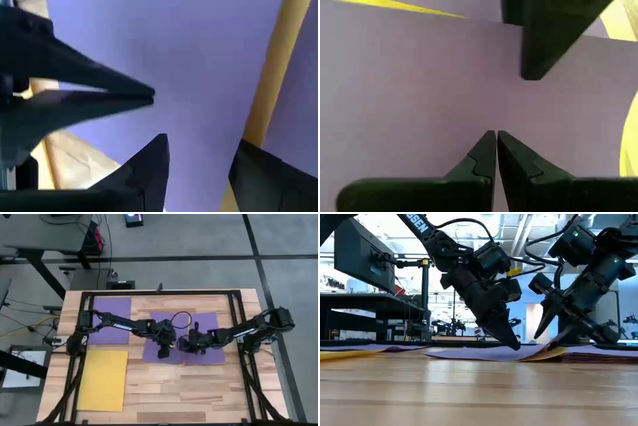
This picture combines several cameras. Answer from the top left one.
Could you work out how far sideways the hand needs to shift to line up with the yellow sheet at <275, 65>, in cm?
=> right 3.2cm
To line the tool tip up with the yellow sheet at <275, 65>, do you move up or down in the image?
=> up
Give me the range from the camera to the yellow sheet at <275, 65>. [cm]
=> about 9.7cm
